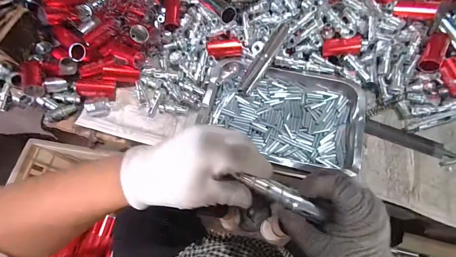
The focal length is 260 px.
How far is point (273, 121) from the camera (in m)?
0.42
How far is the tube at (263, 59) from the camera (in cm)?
43.6
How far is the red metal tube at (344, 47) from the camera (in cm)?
45.4
